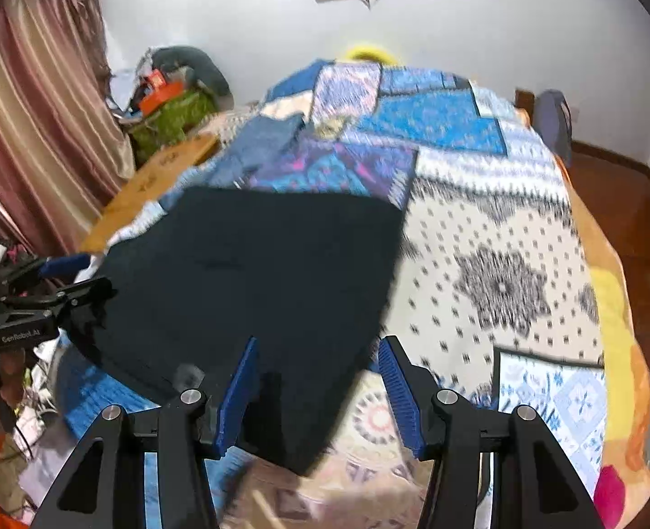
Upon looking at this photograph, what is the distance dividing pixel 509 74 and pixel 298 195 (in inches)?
61.81

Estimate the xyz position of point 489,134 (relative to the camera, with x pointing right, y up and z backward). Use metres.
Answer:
(0.277, 0.219, -0.374)

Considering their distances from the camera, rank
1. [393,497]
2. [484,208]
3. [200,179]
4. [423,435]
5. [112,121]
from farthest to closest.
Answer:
1. [112,121]
2. [200,179]
3. [484,208]
4. [393,497]
5. [423,435]

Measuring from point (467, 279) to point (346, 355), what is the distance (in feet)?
0.475

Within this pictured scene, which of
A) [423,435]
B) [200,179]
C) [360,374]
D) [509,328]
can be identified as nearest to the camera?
[423,435]

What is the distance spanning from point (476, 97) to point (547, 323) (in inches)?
19.60

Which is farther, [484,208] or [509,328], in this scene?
[484,208]

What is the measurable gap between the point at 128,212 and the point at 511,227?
871 mm

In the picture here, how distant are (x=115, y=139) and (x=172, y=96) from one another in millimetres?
487

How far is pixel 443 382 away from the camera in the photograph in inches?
6.11

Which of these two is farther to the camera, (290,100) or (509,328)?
(290,100)

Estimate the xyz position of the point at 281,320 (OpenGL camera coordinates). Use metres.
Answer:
(-0.027, -0.034, -0.168)

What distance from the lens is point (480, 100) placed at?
44.4 centimetres

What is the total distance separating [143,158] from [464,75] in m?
2.004

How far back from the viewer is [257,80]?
1414 mm

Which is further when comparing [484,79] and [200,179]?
[484,79]

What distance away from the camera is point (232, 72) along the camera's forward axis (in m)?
1.384

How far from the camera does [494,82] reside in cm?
106.2

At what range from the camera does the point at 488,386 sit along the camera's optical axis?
0.160 metres

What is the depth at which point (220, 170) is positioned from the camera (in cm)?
54.0

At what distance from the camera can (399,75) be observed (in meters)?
0.601

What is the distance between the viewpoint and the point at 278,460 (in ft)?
0.370

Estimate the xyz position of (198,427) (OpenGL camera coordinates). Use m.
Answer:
(-0.035, -0.044, -0.062)
